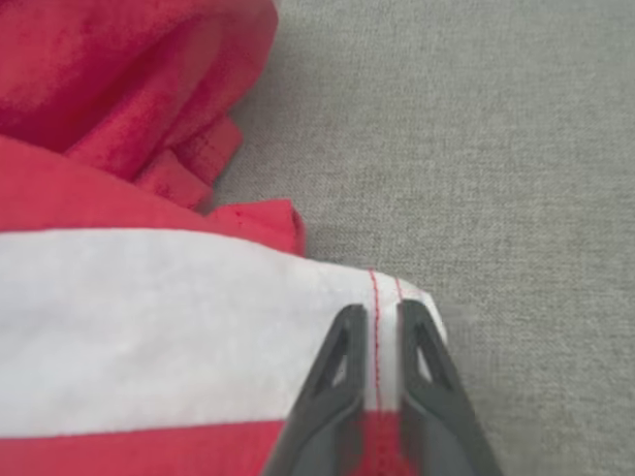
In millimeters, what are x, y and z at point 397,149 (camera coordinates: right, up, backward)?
(23, 26, -150)

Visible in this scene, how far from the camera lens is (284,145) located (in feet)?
0.543

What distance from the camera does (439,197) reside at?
136 millimetres

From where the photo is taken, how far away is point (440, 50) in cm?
16.6

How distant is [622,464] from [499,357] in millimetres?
32

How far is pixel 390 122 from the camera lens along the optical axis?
0.511ft

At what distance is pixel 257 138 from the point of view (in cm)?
17.0

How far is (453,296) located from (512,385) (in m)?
0.025

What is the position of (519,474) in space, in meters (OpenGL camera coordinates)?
(0.041, -0.048, -0.096)

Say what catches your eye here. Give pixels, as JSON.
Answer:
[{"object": "garment", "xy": [26, 335]}]

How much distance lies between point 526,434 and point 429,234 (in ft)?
0.177

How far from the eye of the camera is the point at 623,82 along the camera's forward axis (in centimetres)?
13.7

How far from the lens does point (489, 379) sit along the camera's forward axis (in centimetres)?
10.7

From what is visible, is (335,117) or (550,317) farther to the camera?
(335,117)

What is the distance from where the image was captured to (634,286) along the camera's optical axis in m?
0.107

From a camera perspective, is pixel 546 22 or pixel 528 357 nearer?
pixel 528 357

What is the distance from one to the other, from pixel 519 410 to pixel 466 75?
0.336 ft
